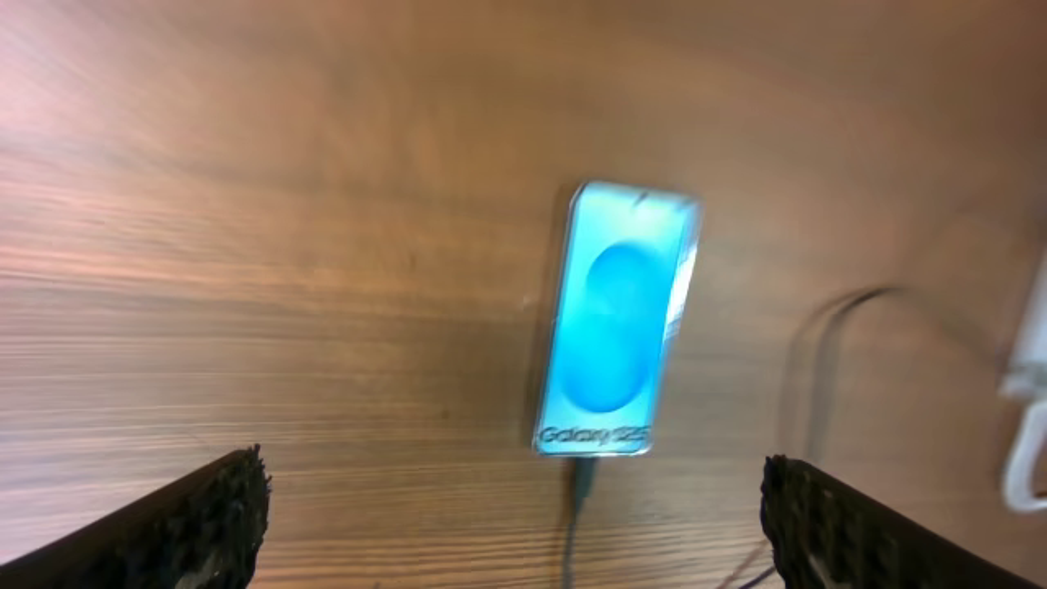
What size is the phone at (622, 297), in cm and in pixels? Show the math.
Physical span ≈ 15.0 cm
Endpoints: (597, 456), (640, 189)
Apparent span = √((640 − 597)² + (456 − 189)²) = 270 px
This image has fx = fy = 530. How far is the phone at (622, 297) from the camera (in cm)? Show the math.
Depth = focal length × physical span ÷ apparent span = 530 × 15.0 ÷ 270 = 29.4 cm
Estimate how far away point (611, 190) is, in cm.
27.1
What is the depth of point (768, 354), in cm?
33.8
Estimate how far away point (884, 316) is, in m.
0.36
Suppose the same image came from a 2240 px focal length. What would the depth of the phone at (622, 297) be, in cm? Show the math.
Depth = focal length × physical span ÷ apparent span = 2240 × 15.0 ÷ 270 = 124.4 cm
